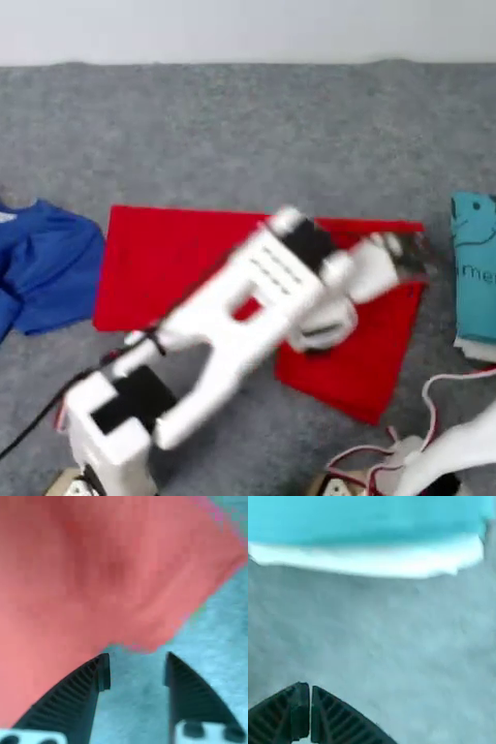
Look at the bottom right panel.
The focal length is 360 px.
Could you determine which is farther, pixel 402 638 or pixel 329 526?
pixel 402 638

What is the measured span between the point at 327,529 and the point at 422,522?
5.0 cm

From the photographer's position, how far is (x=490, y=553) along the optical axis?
0.933 feet

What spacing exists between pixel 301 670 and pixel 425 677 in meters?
0.098

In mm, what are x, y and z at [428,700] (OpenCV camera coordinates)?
(45, 64, 293)

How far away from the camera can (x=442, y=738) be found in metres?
0.303

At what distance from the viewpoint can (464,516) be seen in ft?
0.652

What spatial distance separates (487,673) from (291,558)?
187mm

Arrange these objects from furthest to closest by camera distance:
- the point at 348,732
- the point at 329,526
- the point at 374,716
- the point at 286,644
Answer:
the point at 374,716 → the point at 286,644 → the point at 329,526 → the point at 348,732

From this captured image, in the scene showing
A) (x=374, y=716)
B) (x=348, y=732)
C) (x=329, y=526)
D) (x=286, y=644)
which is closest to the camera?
(x=348, y=732)

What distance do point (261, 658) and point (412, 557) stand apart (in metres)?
0.123

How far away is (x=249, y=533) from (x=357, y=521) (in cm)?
5.5

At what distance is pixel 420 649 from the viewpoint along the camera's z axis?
0.927 feet

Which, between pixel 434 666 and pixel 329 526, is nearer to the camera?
pixel 329 526

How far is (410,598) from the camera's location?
0.272 metres

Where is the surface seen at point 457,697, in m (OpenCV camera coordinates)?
(0.069, 0.063, 0.300)

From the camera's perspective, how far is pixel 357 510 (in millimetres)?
185

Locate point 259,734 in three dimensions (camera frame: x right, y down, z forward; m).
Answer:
(-0.032, 0.033, 0.099)

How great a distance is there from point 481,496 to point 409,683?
0.477ft

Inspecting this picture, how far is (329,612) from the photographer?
256mm

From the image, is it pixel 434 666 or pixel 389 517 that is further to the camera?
pixel 434 666

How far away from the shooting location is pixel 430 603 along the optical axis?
278 millimetres

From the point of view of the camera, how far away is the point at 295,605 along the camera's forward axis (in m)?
0.247
